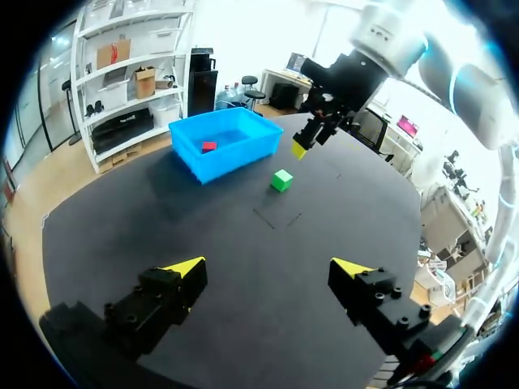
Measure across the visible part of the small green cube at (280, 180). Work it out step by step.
Physical span ~ 4.1 cm
Edges: (275, 188), (288, 172)
Span in pixels = sqrt((288 - 275)**2 + (188 - 172)**2) = 21 px
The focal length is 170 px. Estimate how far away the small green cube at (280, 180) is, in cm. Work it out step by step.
Depth = focal length * physical span / span in pixels = 170 * 4.1 / 21 = 33.2 cm
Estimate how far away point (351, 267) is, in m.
0.085
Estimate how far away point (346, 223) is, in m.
0.332
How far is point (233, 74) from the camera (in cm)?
189.3
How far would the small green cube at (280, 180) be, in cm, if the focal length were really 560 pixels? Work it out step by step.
Depth = focal length * physical span / span in pixels = 560 * 4.1 / 21 = 109.3 cm
